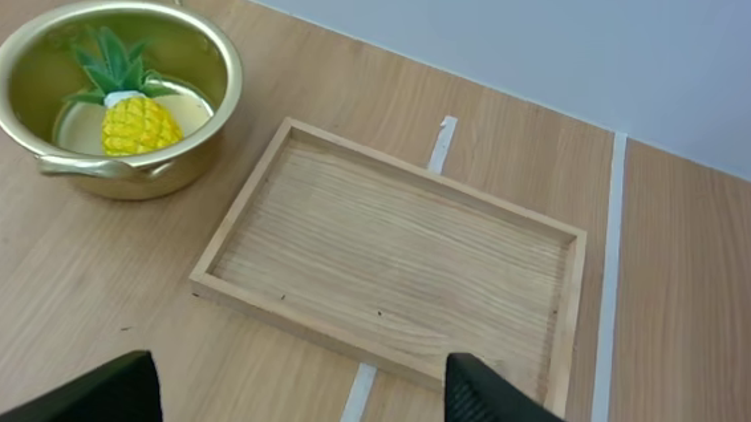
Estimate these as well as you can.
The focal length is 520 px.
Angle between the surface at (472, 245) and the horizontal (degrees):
0 degrees
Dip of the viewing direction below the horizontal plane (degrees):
56 degrees
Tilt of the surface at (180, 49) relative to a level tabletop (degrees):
79 degrees
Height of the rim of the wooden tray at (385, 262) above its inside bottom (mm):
16 mm
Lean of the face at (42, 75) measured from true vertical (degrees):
9 degrees
